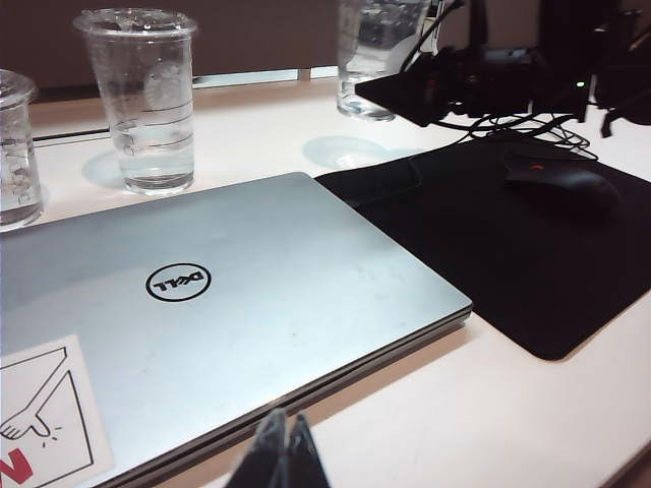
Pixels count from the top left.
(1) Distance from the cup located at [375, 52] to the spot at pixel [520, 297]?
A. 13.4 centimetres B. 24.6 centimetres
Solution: B
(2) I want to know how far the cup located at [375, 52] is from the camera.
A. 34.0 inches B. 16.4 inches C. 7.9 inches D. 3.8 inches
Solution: B
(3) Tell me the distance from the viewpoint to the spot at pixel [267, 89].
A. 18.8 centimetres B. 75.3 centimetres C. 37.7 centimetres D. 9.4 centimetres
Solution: B
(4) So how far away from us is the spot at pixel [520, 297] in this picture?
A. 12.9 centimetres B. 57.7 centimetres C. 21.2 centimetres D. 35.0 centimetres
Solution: D
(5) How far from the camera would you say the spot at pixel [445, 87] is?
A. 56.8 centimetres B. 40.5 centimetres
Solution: B
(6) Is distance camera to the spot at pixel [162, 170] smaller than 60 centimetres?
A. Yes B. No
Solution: A
